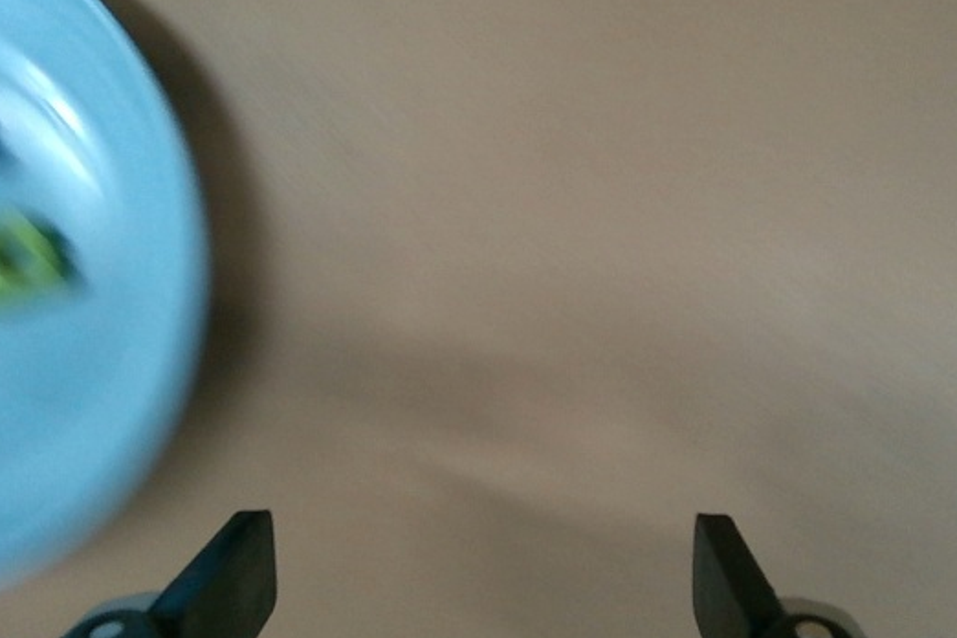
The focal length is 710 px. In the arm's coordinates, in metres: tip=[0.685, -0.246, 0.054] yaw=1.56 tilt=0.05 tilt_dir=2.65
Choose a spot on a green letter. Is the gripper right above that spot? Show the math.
Green letter: pixel (10, 257)
Spot straight below the gripper: (491, 474)
Offset right in the image ≈ -0.141 m
Offset up in the image ≈ 0.070 m
Image right, in the arm's axes = (cos(yaw), sin(yaw)) = (cos(1.56), sin(1.56)) = (0.011, 1.000)
Image up, in the arm's axes = (-sin(yaw), cos(yaw)) = (-1.000, 0.011)
Move = offset right × image right + offset up × image up = -0.141 × (0.011, 1.000) + 0.070 × (-1.000, 0.011) = (-0.072, -0.140) m
Target = tip + move = (0.685, -0.246) + (-0.072, -0.140) = (0.613, -0.386) m
Length of the move = √((-0.072)² + (-0.140)²) = 0.157 m
Lined up (within 0.02 m)? 0.157 ≥ 0.02, so no
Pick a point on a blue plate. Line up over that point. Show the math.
Blue plate: pixel (46, 385)
Spot straight below the gripper: (491, 474)
Offset right in the image ≈ -0.132 m
Offset up in the image ≈ 0.032 m
Image right, in the arm's axes = (cos(yaw), sin(yaw)) = (cos(1.56), sin(1.56)) = (0.011, 1.000)
Image up, in the arm's axes = (-sin(yaw), cos(yaw)) = (-1.000, 0.011)
Move = offset right × image right + offset up × image up = -0.132 × (0.011, 1.000) + 0.032 × (-1.000, 0.011) = (-0.033, -0.132) m
Target = tip + move = (0.685, -0.246) + (-0.033, -0.132) = (0.652, -0.378) m
Length of the move = √((-0.033)² + (-0.132)²) = 0.136 m
Already lined up (within 0.02 m)? 0.136 ≥ 0.02, so no
